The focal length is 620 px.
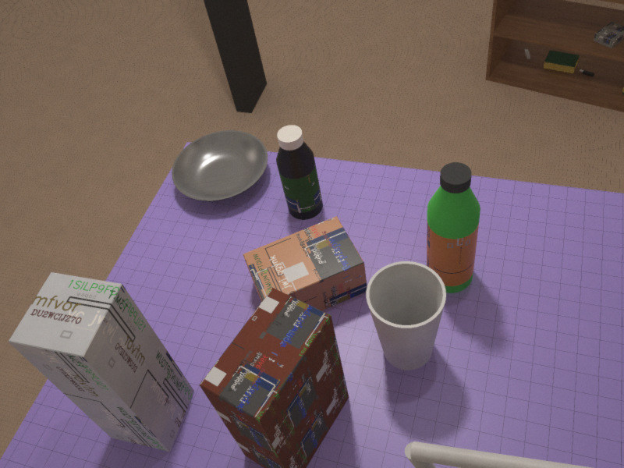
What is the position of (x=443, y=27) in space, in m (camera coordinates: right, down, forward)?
(0.537, -0.844, 2.519)

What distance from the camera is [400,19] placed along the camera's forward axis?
8.513ft

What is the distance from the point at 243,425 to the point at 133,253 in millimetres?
378

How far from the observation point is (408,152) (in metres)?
2.10

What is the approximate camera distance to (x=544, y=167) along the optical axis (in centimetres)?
197.9

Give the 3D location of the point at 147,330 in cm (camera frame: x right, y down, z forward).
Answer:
(-15.2, 8.9, 56.9)

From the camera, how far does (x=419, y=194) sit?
0.82 meters

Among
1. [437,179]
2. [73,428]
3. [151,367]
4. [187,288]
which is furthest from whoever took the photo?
[437,179]

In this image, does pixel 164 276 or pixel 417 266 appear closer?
pixel 417 266

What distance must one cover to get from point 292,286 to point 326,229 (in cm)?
8.6

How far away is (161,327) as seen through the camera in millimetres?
744

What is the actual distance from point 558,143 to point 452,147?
1.116 ft

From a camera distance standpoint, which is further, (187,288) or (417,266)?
(187,288)

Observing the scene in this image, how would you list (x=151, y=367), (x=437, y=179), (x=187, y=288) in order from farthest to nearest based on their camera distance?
(x=437, y=179)
(x=187, y=288)
(x=151, y=367)

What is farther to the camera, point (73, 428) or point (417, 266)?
point (73, 428)

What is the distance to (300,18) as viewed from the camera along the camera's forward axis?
8.877 ft

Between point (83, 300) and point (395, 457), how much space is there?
334mm

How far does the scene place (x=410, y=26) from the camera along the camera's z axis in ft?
8.39

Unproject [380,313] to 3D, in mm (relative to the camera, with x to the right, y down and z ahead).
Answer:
(72, 84, 650)

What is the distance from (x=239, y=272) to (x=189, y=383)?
15.4cm

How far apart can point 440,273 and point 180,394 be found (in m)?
0.31

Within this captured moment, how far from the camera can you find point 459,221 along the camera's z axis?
2.039 ft

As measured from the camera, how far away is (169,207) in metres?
0.87
